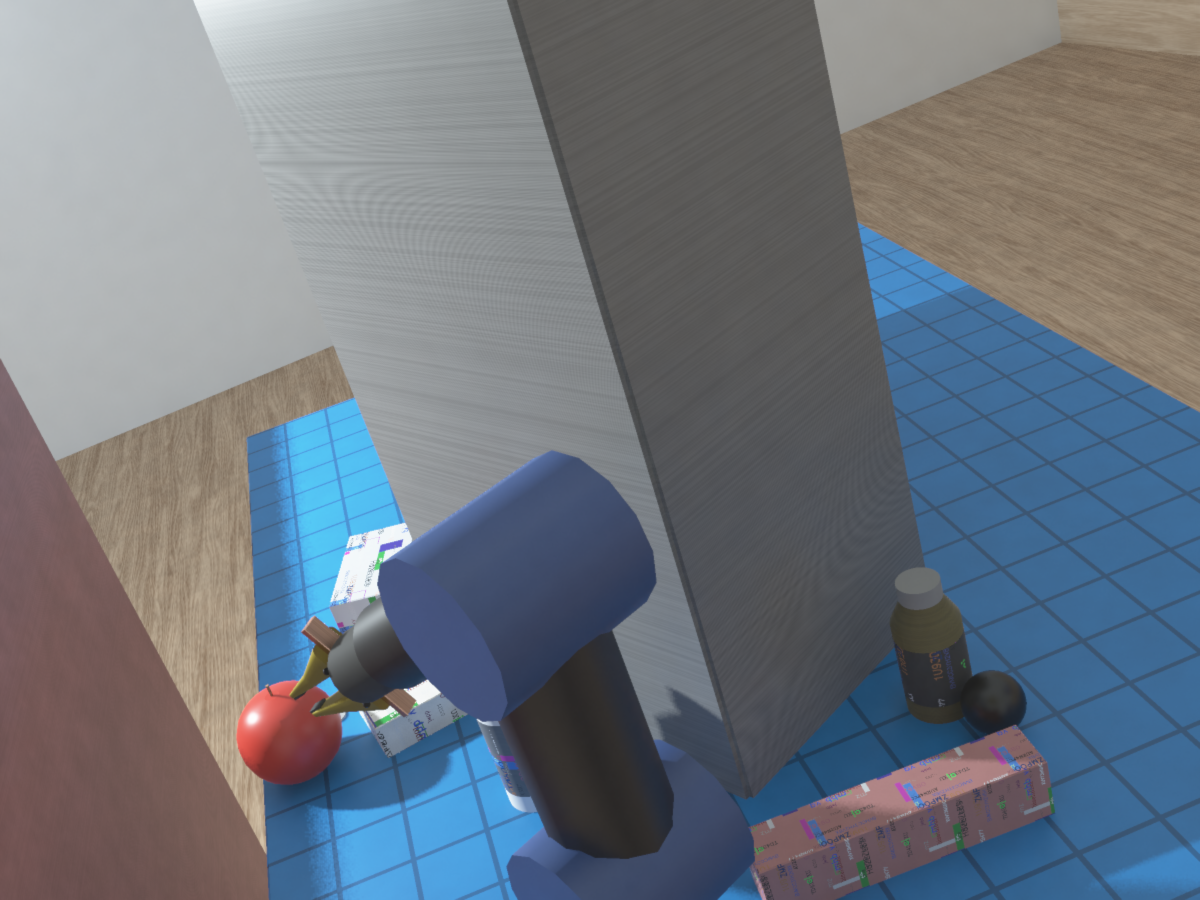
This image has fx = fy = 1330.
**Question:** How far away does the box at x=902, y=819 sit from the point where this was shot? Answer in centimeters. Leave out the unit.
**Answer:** 79.4

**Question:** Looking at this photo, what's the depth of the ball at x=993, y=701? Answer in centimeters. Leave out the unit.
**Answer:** 86.9

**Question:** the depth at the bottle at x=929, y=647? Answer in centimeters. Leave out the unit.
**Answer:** 88.5

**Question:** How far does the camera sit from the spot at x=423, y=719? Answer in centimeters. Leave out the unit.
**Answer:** 105.5

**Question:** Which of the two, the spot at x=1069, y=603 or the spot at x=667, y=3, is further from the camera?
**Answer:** spot at x=1069, y=603

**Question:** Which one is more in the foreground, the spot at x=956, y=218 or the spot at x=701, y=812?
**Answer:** spot at x=701, y=812

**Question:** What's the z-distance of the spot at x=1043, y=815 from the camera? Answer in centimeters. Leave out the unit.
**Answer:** 81.8

